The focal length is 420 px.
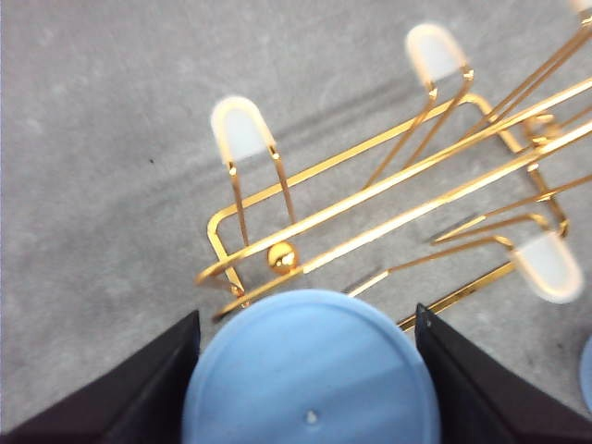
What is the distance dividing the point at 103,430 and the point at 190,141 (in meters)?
0.260

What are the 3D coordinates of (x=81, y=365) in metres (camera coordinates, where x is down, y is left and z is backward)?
(0.092, 0.145, -0.270)

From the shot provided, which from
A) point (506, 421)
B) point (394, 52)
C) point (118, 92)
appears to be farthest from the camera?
point (394, 52)

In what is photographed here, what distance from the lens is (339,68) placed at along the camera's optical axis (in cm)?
33.0

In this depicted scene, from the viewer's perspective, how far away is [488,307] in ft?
0.966

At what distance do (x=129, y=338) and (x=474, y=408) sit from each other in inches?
9.68

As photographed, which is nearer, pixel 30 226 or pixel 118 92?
pixel 30 226

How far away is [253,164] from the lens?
30.8 centimetres

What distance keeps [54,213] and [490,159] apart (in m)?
0.317

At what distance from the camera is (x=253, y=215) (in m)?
0.299

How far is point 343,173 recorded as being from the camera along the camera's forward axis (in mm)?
310

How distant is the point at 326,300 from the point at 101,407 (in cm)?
4.8

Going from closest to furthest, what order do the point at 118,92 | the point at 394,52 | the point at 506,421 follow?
the point at 506,421
the point at 118,92
the point at 394,52

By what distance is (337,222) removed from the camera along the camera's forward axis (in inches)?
11.86

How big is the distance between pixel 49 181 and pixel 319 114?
0.199m

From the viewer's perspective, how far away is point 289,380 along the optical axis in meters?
0.090

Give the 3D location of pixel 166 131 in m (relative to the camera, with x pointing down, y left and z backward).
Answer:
(-0.066, 0.103, -0.309)

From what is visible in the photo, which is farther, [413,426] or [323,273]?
[323,273]

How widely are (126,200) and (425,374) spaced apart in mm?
258

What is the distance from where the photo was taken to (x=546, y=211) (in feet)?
1.024

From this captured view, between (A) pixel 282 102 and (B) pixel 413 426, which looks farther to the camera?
(A) pixel 282 102

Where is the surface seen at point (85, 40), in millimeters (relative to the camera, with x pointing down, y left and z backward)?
(-138, 169, -322)

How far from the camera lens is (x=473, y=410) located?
0.085m
